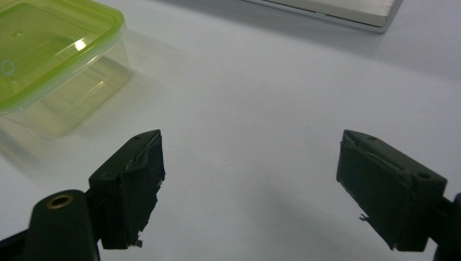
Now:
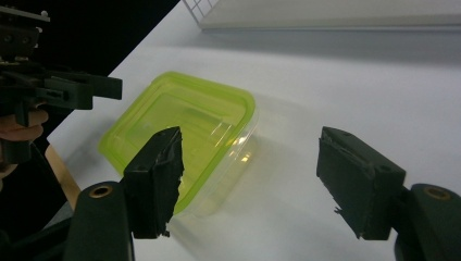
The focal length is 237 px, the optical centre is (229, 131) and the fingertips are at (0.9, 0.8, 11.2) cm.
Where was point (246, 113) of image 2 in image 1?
[111, 29]
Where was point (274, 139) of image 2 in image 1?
[146, 74]
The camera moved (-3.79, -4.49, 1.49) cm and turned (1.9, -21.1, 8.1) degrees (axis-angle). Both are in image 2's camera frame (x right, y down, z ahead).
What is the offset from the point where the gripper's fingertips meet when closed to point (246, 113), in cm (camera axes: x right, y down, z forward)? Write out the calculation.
In image 1: (111, 29)
Lens distortion: small
Corrected for the turn = (111, 29) rotated by (-1.9, 21.1, -8.1) degrees = (197, 58)
Shift in y = 58 - 113 = -55 px
Pixels from centre = 58 - 131 = -73 px
Depth = (focal length * move down - pixels from centre * move ahead) / shift = (237 * (-4.49) - (-73) * 1.49) / (-55) = (-1064.13 - (-108.77)) / (-55) = -955.36 / (-55) = 17.4 cm
Right of the camera = (x - centre x) * depth / focal length = (246 - 229) * 17.4 / 237 = 1.2 cm
Down from the camera = (y - centre y) * depth / focal length = (113 - 131) * 17.4 / 237 = -1.3 cm
Offset = (right, down, depth) - fingertips = (1.2, -1.3, 17.4) - (0.9, 0.8, 11.2) = (0.3, -2.1, 6.2) cm
If I closed now, would that point be between the fingertips? no
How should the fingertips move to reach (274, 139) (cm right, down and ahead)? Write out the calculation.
In image 1: (146, 74)
Lens distortion: small
Corrected for the turn = (146, 74) rotated by (-1.9, 21.1, -8.1) degrees = (230, 91)
Shift in y = 91 - 139 = -48 px
Pixels from centre = 91 - 131 = -40 px
Depth = (focal length * move down - pixels from centre * move ahead) / shift = (237 * (-4.49) - (-40) * 1.49) / (-48) = (-1064.13 - (-59.6)) / (-48) = -1004.53 / (-48) = 20.9 cm
Right of the camera = (x - centre x) * depth / focal length = (274 - 229) * 20.9 / 237 = 4.0 cm
Down from the camera = (y - centre y) * depth / focal length = (139 - 131) * 20.9 / 237 = 0.7 cm
Offset = (right, down, depth) - fingertips = (4.0, 0.7, 20.9) - (0.9, 0.8, 11.2) = (3.1, -0.1, 9.7) cm
If I closed now, would that point be between the fingertips? no
